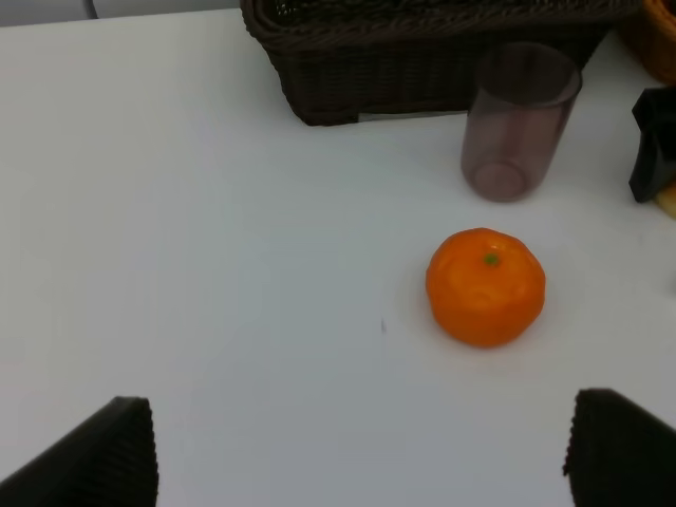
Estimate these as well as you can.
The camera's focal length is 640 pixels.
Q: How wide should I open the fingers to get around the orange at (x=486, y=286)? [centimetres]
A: 7.4
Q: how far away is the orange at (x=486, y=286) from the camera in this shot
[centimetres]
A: 39.2
